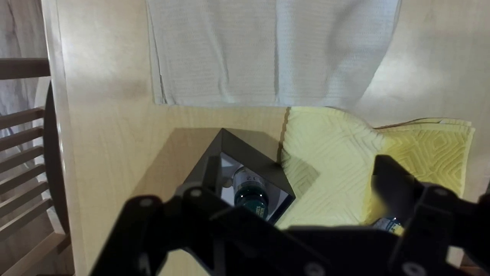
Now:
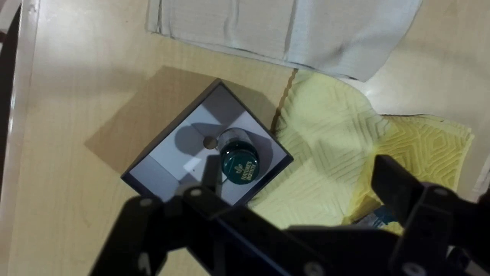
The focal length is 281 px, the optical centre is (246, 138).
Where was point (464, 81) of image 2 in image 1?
[455, 81]
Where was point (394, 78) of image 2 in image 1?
[384, 93]
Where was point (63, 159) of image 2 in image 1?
[112, 217]
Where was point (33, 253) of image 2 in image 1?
out of view
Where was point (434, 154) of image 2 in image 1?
[436, 153]
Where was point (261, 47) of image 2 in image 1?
[254, 96]
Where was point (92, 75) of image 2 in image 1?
[119, 148]
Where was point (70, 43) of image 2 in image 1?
[97, 127]
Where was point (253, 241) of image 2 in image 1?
on the gripper
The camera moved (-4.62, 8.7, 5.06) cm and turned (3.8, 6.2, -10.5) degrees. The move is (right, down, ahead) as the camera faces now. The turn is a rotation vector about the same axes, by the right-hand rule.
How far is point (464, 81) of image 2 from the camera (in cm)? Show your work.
In image 1: (455, 81)
Lens distortion: small
Corrected for the turn = (455, 81) rotated by (-3.8, -6.2, 10.5) degrees = (415, 137)
Disparity in y = 137 - 81 = 56 px
Pixels from centre = 137 - 138 = -1 px
Depth = (focal length * move down - pixels from centre * move ahead) / disparity = (281 * 8.7 - (-1) * 5.06) / 56 = (2444.7 - (-5.06)) / 56 = 2449.76 / 56 = 43.7 cm
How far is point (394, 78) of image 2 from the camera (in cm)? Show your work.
In image 1: (384, 93)
Lens distortion: small
Corrected for the turn = (384, 93) rotated by (-3.8, -6.2, 10.5) degrees = (351, 135)
Disparity in y = 135 - 78 = 57 px
Pixels from centre = 135 - 138 = -3 px
Depth = (focal length * move down - pixels from centre * move ahead) / disparity = (281 * 8.7 - (-3) * 5.06) / 57 = (2444.7 - (-15.18)) / 57 = 2459.88 / 57 = 43.2 cm
